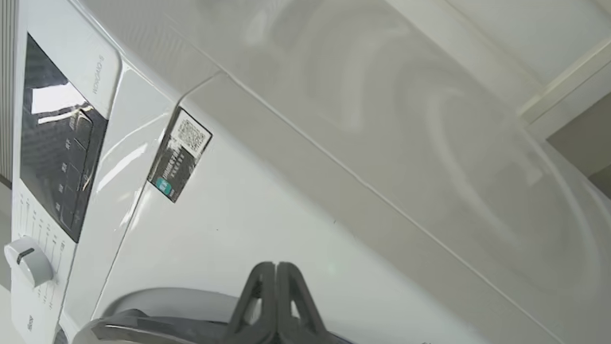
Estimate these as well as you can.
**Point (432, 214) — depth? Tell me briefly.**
From where the picture was taken, point (432, 214) is about 27.1 cm away.

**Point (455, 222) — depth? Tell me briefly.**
From where the picture was taken, point (455, 222) is about 28.0 cm away.

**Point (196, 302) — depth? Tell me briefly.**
From where the picture was taken, point (196, 302) is about 29.5 cm away.

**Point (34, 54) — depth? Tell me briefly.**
From where the picture was taken, point (34, 54) is about 25.7 cm away.

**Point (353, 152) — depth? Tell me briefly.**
From where the picture was taken, point (353, 152) is about 26.7 cm away.

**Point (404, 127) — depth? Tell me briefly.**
From where the picture was taken, point (404, 127) is about 33.3 cm away.

